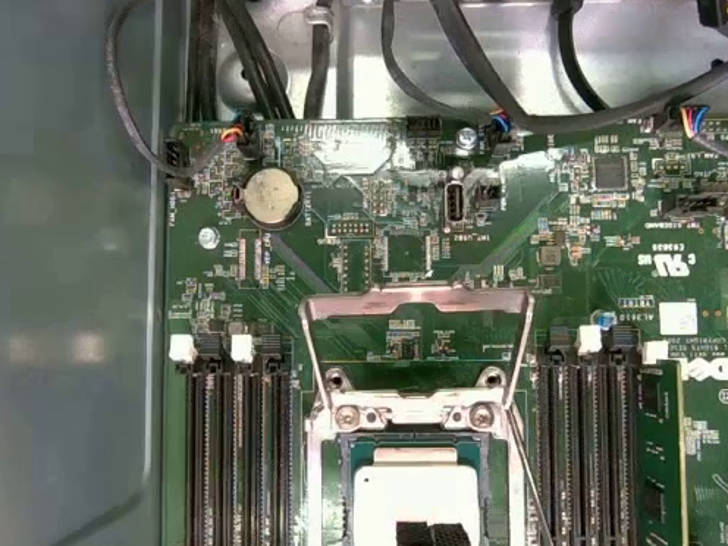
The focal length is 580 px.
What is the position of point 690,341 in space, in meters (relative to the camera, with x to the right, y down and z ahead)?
(0.116, 0.024, 0.200)

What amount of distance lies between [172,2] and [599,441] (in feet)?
0.737

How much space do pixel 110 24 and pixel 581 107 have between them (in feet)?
0.553

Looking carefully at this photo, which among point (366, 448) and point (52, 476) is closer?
point (52, 476)

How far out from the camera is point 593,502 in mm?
193

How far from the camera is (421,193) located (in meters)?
0.213

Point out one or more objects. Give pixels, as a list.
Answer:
- thin silvery windowed cpu cover [416, 297]

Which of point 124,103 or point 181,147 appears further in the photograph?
point 181,147

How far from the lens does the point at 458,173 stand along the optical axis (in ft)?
0.663

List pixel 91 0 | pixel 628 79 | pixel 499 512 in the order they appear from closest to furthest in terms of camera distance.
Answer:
pixel 91 0, pixel 499 512, pixel 628 79

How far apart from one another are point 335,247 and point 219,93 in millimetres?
84

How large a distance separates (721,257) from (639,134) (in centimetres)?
5.4

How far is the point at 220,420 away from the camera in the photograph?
205 millimetres

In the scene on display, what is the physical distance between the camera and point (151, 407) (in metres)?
0.203

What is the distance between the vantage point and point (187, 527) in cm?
20.0

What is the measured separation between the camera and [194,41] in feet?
0.789

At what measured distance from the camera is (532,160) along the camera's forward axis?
0.212 metres

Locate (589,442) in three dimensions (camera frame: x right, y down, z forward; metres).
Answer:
(0.078, 0.059, 0.196)
